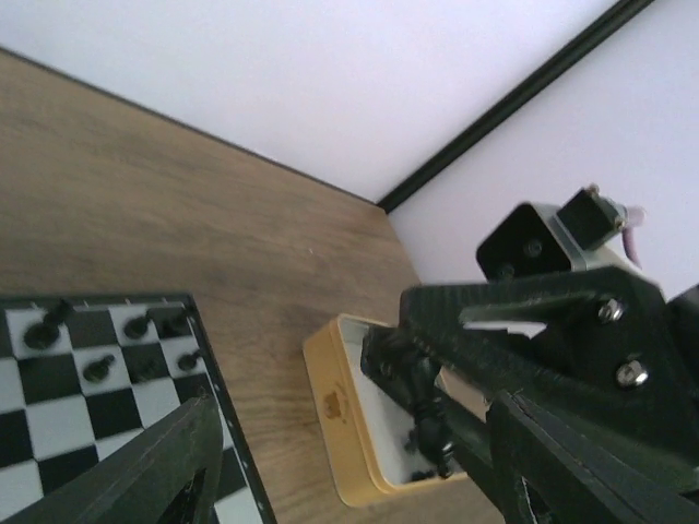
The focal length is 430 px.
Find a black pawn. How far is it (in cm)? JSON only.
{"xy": [42, 333], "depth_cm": 27.1}
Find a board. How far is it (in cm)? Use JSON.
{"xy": [63, 420], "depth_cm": 25.8}
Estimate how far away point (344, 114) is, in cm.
70.1
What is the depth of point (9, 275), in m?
0.299
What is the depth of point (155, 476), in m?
0.067
